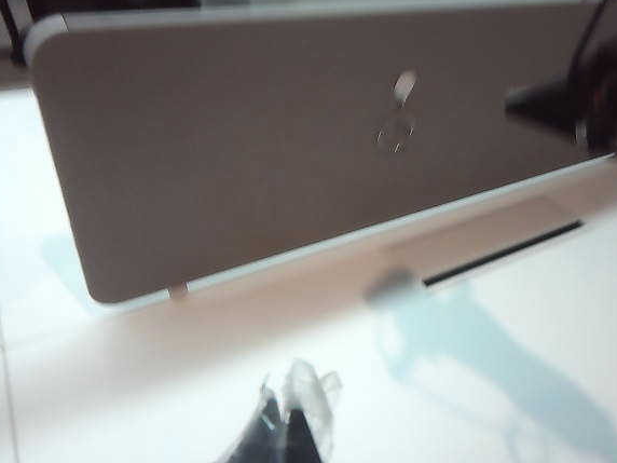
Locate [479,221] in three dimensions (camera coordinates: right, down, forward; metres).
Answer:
(0.297, -0.017, 0.839)

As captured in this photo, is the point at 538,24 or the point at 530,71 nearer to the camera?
the point at 538,24

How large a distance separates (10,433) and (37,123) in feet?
2.242

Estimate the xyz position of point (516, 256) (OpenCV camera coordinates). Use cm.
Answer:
(33.2, 4.0, 77.4)

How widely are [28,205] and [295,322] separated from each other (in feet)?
1.544

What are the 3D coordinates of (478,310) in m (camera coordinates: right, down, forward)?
(0.236, 0.109, 0.674)

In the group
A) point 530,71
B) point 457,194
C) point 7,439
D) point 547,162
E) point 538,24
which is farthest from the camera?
point 547,162

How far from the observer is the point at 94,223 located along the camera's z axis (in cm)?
52.7

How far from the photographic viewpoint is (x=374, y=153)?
671mm

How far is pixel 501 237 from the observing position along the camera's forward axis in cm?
80.7

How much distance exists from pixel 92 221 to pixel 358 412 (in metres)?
0.350

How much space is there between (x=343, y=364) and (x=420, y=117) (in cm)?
34.7

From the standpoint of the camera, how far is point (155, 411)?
0.528m

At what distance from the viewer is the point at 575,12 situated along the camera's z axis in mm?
697

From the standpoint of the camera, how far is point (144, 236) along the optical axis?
567 mm

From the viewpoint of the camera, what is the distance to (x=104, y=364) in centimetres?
57.0

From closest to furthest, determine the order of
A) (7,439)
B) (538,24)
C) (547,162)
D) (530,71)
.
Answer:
(7,439) < (538,24) < (530,71) < (547,162)

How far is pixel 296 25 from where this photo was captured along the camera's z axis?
50.0 cm

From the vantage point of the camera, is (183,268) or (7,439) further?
(183,268)

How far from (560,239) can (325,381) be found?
503 millimetres

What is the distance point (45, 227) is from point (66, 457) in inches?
14.87

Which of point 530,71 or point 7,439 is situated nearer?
point 7,439

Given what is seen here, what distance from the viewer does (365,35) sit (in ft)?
1.797
